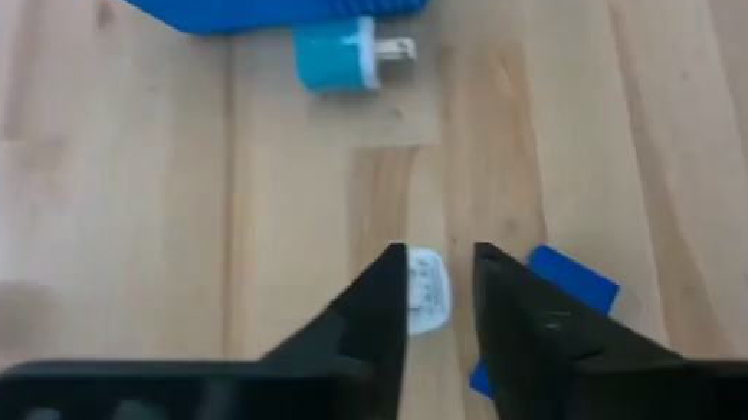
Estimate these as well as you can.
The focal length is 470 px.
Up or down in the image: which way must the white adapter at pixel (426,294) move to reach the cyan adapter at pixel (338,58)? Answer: up
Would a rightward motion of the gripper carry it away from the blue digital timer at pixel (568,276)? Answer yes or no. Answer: no
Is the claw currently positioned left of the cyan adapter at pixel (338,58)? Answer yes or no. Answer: no
